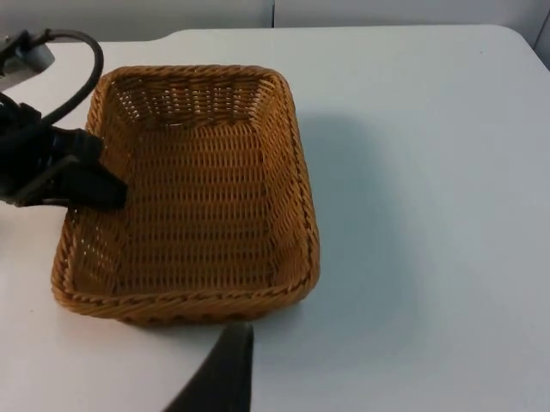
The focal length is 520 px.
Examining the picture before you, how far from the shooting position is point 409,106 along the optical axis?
0.636m

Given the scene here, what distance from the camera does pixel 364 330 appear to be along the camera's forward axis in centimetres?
43.3

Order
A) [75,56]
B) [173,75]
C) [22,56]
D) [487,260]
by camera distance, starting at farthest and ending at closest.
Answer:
[75,56]
[173,75]
[487,260]
[22,56]

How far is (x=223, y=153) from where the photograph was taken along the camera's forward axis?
560 millimetres

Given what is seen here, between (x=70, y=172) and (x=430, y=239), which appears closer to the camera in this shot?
(x=70, y=172)

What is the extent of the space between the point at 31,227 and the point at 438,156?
0.423 meters

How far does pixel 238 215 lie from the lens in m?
0.503

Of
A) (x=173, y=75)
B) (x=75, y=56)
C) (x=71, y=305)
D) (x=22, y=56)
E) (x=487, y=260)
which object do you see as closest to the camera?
(x=71, y=305)

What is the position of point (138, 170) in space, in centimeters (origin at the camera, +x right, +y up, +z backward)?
(-13.9, 5.2, -53.9)

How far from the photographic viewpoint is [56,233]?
1.604 ft

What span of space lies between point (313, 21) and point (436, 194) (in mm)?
389

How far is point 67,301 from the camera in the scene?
0.363m

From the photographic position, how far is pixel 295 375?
405mm

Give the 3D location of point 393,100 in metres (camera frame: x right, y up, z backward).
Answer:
(0.146, 0.147, -0.644)

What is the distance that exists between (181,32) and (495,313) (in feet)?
1.794

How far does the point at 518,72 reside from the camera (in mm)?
693

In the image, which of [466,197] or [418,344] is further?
[466,197]

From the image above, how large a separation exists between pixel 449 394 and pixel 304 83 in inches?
16.25

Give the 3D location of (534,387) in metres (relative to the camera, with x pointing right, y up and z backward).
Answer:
(0.200, -0.128, -0.406)

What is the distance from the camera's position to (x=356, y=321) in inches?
17.24

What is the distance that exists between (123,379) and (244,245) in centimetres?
15.4

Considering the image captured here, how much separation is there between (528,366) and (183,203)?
0.331m

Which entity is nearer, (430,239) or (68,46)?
(430,239)
